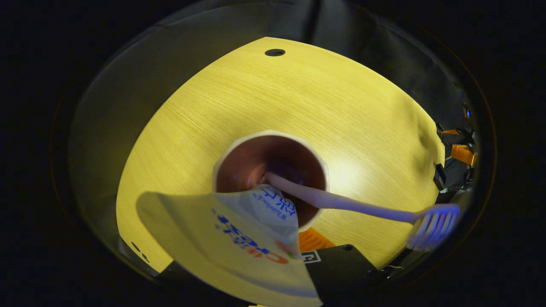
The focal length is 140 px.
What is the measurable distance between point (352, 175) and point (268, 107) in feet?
0.577

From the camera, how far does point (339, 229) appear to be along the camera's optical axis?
0.152 meters

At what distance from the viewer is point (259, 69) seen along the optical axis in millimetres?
238

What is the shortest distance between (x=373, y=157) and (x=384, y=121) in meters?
0.101

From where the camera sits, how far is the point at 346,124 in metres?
0.193

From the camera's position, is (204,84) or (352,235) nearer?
(352,235)

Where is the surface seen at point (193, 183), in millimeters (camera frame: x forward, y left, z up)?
(185, 123, -48)

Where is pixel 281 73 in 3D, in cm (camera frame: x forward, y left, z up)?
(23.1, -1.9, 19.3)

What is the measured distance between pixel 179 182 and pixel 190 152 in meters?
0.060

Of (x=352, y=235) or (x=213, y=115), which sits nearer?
(x=352, y=235)

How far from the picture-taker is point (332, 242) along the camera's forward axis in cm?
14.6

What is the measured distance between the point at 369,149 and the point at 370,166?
32 millimetres

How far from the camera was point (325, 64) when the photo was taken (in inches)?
9.32

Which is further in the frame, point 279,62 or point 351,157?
point 279,62

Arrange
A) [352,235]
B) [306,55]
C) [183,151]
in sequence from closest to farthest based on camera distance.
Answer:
[352,235] < [183,151] < [306,55]

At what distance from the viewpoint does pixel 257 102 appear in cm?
21.4

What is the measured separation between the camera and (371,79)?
0.220 m

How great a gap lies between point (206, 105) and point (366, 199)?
0.328 metres

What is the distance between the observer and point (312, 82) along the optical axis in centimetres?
22.0

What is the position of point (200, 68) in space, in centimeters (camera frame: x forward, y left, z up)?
(24.5, 18.4, 25.7)

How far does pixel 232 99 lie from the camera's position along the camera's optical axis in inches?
8.66

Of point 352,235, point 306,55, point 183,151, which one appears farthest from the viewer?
point 306,55

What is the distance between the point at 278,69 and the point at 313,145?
204 millimetres
